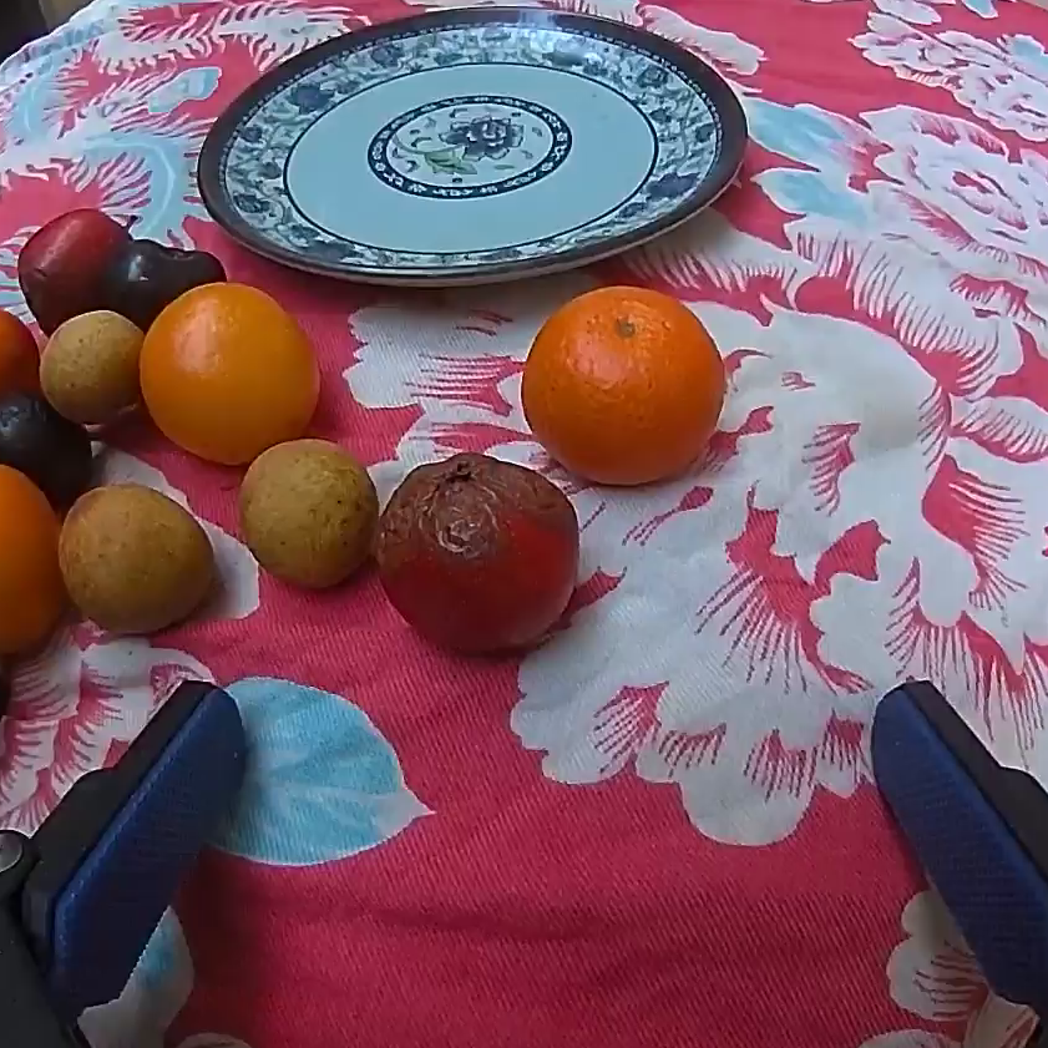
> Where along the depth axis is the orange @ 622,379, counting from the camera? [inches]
4.7 inches.
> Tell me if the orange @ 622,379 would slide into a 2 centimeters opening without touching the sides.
No.
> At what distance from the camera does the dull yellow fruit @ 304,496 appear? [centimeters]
11.4 centimeters.
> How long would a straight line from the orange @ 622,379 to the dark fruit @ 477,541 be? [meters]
0.035 meters.
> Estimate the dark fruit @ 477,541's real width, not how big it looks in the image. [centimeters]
2.9 centimeters.
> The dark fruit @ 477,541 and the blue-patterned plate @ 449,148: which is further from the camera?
The blue-patterned plate.
